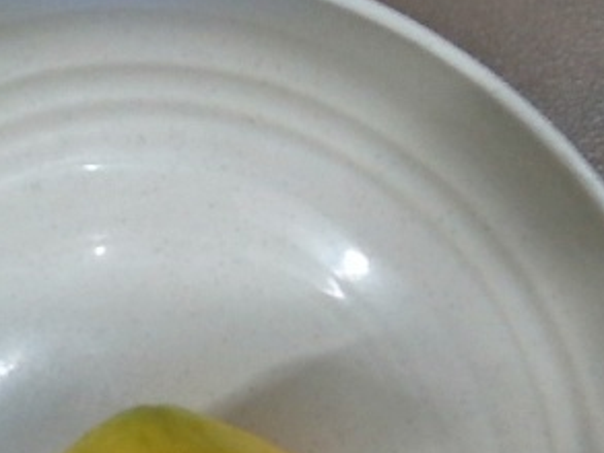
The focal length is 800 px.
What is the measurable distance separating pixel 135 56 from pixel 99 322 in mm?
47

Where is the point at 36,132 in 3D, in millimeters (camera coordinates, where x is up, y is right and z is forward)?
(16, -47, 141)

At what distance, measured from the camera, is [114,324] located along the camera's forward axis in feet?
0.466

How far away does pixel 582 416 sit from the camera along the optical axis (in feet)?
0.417

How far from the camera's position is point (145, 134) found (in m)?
0.140

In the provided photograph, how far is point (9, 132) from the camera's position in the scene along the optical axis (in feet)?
0.464

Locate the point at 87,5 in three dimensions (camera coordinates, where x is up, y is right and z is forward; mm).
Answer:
(35, -35, 132)

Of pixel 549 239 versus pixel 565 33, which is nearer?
pixel 549 239

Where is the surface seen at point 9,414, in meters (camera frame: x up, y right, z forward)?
(-0.035, -0.054, 0.142)

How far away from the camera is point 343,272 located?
5.43 inches

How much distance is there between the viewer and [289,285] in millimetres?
139

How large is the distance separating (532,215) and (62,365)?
3.36 inches

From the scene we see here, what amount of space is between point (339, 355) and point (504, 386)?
0.028 m

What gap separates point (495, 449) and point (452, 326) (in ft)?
0.072

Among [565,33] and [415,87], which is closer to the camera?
[415,87]

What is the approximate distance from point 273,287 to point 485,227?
0.037 metres

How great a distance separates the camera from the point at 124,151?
141 mm

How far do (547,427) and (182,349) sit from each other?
0.208ft

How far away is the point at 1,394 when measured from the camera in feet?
0.468

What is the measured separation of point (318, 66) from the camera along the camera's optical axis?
0.426 ft
